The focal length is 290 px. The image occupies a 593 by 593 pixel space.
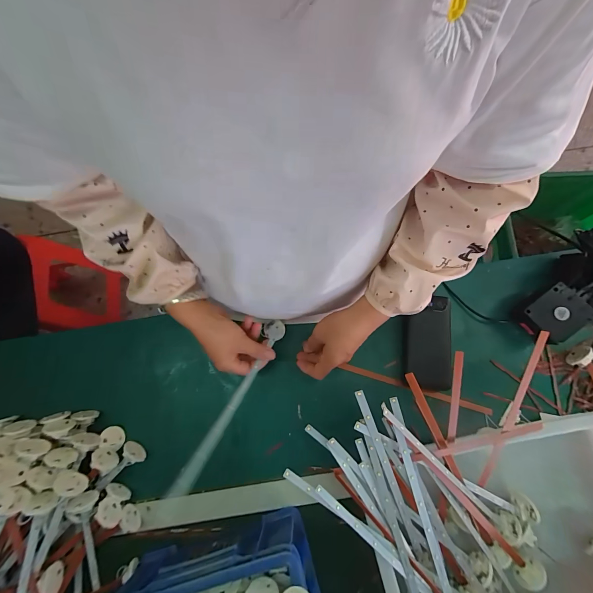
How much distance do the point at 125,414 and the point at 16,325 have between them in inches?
23.12

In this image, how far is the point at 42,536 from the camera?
1.303 ft

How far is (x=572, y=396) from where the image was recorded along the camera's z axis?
1.573ft

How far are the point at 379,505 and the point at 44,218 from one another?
1.911m

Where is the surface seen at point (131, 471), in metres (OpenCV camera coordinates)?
(-0.269, 0.285, 0.474)

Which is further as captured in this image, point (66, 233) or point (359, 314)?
point (66, 233)

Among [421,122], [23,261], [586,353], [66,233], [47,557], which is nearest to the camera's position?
[421,122]

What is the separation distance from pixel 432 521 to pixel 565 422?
0.216m

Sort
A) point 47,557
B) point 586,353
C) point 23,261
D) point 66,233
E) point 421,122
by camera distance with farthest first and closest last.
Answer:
point 66,233 → point 23,261 → point 586,353 → point 47,557 → point 421,122

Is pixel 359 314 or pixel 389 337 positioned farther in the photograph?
pixel 389 337

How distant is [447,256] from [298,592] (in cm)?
40.4

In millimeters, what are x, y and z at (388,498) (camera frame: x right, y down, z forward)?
(116, 255, 368)

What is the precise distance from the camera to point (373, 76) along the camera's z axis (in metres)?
0.149

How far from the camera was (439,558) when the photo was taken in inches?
14.21

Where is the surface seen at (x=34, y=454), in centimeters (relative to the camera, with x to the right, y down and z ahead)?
(-36.8, 22.1, 40.6)

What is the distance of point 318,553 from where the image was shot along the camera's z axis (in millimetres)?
457

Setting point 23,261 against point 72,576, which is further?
point 23,261

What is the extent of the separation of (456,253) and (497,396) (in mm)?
306

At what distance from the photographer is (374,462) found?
367 mm

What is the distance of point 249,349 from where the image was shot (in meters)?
0.435

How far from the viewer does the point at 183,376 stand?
0.515 metres

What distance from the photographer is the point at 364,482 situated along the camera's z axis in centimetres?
37.5

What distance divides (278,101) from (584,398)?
25.01 inches
